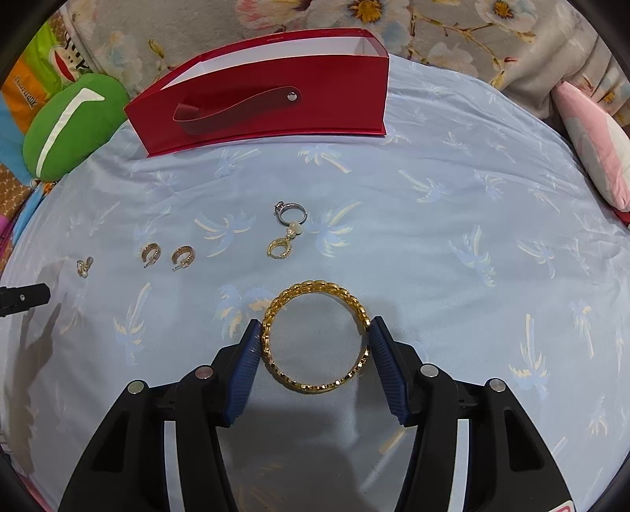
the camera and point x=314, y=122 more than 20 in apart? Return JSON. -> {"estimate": false}
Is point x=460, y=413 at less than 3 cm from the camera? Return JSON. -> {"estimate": false}
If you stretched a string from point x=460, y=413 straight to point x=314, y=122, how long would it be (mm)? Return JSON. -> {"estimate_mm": 273}
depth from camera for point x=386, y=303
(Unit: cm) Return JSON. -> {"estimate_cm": 13.2}
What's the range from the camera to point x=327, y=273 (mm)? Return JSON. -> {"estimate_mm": 145}
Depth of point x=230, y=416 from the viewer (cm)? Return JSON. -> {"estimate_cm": 6.2}
